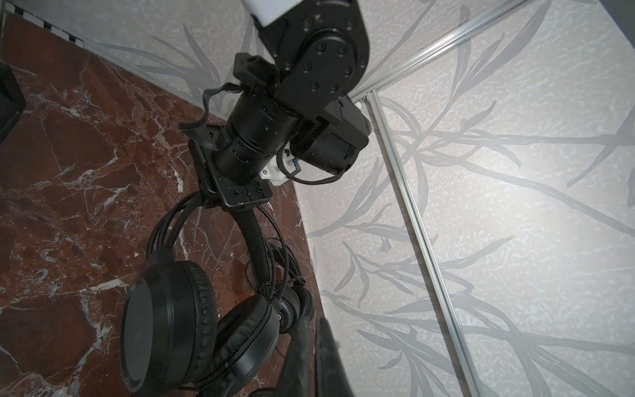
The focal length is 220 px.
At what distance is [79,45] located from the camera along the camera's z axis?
41.2 centimetres

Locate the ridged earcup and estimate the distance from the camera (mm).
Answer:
(288, 309), 500 mm

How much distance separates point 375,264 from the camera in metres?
0.760

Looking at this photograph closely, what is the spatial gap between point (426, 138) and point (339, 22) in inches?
27.05

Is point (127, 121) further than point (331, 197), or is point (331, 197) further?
point (331, 197)

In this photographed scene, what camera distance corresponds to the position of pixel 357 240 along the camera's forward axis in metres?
0.799

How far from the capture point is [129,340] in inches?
7.44

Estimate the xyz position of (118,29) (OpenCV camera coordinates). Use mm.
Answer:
(-390, -328, 458)

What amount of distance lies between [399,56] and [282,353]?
2.924 feet

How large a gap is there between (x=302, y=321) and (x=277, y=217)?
25.79 inches

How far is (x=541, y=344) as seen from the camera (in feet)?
1.812

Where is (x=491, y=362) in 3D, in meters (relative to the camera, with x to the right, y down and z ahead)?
(0.485, 0.404, 0.593)

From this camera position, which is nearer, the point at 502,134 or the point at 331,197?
the point at 502,134

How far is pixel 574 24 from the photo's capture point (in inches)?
22.58

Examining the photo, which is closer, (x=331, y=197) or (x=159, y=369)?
(x=159, y=369)

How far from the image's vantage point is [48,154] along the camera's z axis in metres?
0.316

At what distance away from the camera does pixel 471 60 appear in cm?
67.8

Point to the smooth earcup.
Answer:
(161, 327)

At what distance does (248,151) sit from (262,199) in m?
0.066
